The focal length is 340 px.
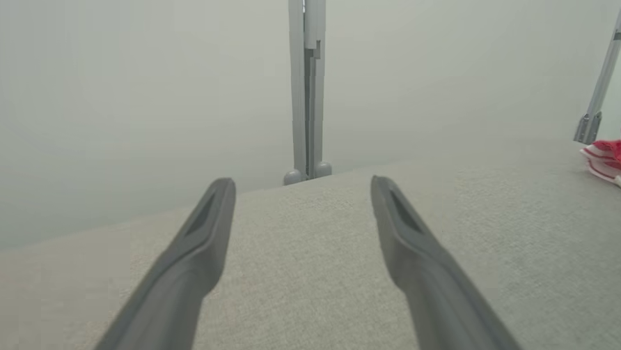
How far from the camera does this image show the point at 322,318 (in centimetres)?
23.4

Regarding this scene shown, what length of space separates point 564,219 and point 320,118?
1.551ft

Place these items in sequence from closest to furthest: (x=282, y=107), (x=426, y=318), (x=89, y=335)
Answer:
1. (x=426, y=318)
2. (x=89, y=335)
3. (x=282, y=107)

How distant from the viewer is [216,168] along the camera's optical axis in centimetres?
65.2

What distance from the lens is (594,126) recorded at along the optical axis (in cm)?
109.0

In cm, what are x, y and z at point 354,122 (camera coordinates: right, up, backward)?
(9.8, 11.6, -75.3)

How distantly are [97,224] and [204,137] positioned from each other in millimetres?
240

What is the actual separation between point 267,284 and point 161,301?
20.7cm

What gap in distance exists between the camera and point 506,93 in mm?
898

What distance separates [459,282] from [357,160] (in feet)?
2.42

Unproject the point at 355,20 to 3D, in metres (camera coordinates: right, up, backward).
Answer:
(0.088, 0.300, -0.653)

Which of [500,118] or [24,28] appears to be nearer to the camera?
[24,28]

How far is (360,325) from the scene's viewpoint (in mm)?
229

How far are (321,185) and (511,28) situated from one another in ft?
2.35

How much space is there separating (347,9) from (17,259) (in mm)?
618

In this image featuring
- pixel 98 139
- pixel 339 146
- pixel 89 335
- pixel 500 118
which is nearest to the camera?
pixel 89 335

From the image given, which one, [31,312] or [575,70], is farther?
[575,70]

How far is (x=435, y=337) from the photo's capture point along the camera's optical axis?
0.209 ft

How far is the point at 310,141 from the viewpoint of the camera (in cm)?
73.4

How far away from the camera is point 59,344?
0.22m

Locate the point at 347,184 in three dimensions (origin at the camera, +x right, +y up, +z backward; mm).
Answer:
(46, -12, -422)

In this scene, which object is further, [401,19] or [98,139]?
[401,19]

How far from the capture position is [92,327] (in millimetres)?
231
